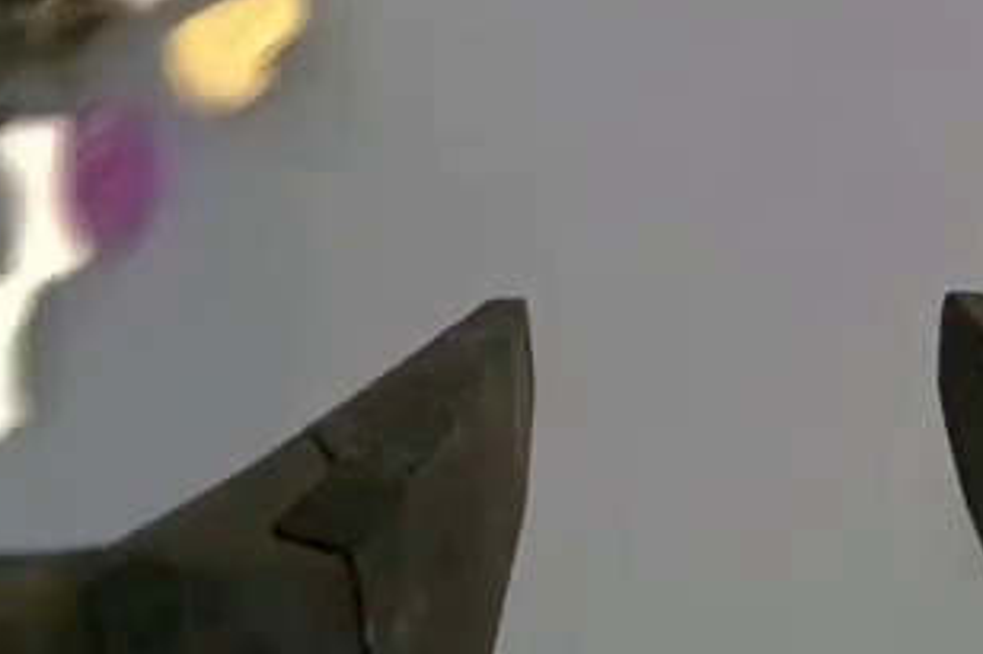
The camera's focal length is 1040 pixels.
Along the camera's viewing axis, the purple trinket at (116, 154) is 17 centimetres out.
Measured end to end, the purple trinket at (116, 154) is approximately 2 centimetres.
